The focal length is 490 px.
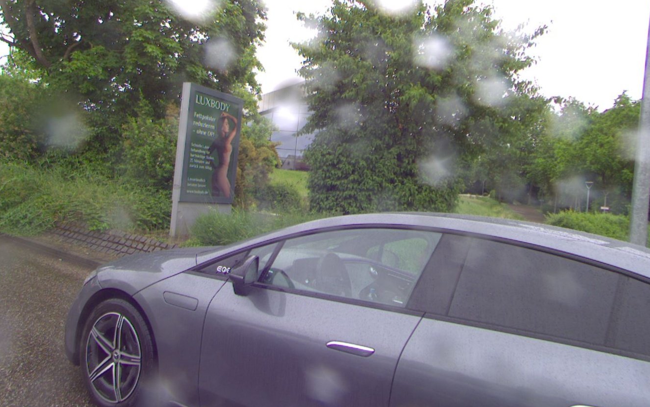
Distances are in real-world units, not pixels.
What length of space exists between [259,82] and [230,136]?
1824cm

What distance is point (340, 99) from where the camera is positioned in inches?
302

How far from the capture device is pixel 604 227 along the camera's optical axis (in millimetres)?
28484

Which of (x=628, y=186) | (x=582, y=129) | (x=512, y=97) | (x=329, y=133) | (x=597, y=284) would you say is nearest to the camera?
(x=597, y=284)

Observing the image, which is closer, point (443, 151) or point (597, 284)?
point (597, 284)

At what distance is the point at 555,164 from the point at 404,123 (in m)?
47.4

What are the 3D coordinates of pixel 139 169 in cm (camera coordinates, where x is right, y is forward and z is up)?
(-374, 964, 66)

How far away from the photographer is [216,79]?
559 inches

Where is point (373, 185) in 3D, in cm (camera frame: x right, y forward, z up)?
(72, 725, 27)

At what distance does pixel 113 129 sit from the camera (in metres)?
11.9

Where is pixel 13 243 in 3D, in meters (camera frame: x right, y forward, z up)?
(-5.28, 8.07, -0.64)

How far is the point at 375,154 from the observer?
743 cm

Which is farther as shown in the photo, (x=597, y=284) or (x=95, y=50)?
(x=95, y=50)

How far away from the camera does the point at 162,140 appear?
9723 millimetres

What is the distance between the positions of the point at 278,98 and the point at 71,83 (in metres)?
50.6

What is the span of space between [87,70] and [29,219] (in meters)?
3.30

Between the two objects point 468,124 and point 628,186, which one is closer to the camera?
point 468,124

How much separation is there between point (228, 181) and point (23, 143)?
19.1ft

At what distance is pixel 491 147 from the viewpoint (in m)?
7.81

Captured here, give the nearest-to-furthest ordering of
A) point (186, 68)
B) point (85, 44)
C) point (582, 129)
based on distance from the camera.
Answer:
1. point (186, 68)
2. point (85, 44)
3. point (582, 129)

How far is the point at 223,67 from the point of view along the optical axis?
43.9ft

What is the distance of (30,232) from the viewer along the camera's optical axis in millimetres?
8362

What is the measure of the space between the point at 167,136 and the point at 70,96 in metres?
2.83
